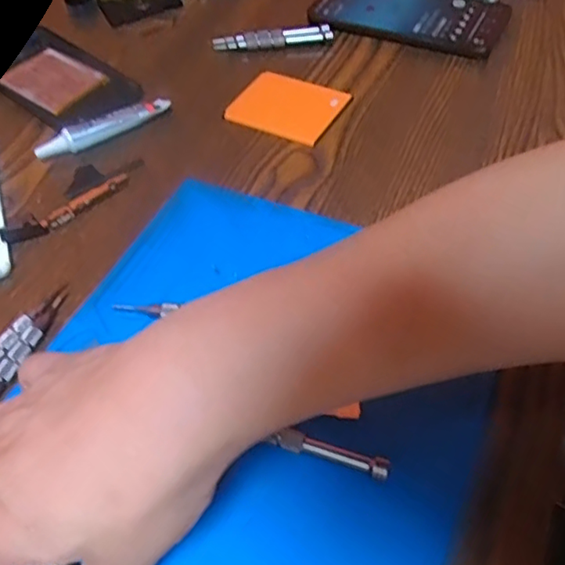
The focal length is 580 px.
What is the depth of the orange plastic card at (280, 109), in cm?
44.7
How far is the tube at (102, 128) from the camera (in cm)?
43.8
